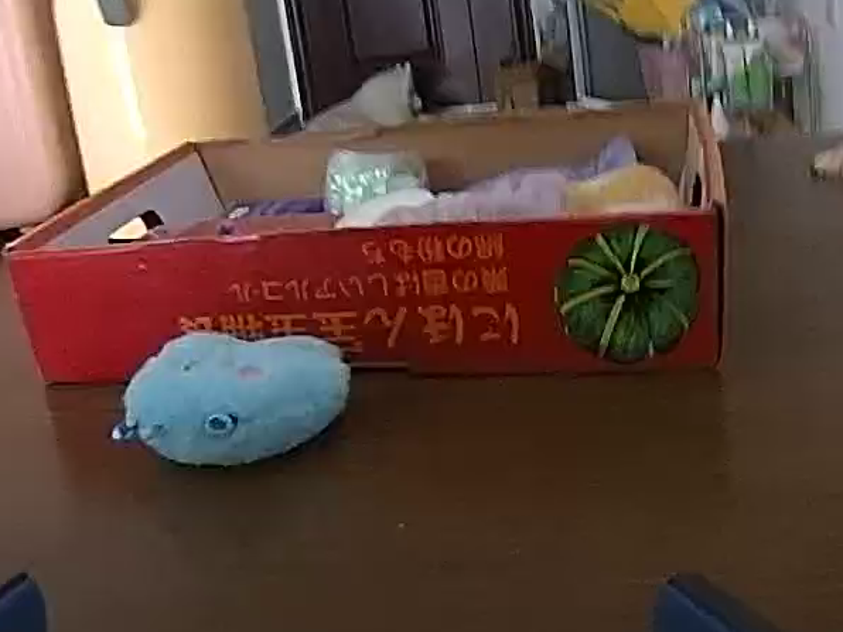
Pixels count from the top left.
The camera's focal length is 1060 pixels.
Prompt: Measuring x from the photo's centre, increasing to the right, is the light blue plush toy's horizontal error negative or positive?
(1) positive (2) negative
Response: 2

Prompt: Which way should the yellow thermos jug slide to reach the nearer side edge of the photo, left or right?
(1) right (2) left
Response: 2

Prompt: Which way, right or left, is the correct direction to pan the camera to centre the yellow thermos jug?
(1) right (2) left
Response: 2

